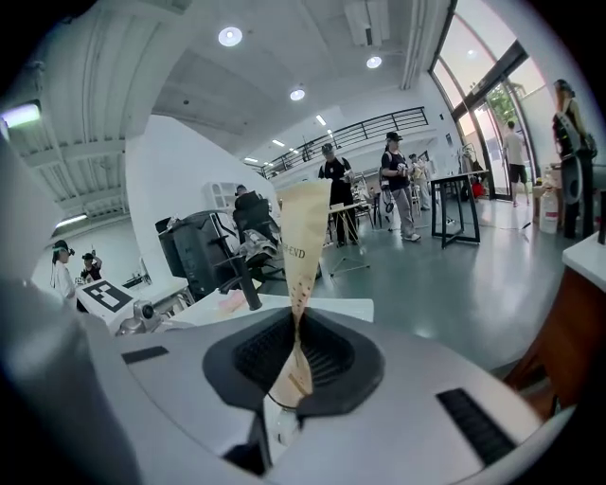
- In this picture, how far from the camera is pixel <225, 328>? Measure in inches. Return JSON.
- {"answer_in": 2.9}
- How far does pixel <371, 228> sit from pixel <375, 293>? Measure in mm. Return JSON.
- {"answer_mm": 2090}
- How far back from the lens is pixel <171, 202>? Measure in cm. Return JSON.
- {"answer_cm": 193.9}
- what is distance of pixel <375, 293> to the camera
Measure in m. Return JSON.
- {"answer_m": 1.038}
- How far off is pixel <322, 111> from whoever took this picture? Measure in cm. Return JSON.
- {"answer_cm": 471.4}
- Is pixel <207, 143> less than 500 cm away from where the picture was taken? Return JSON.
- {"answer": true}
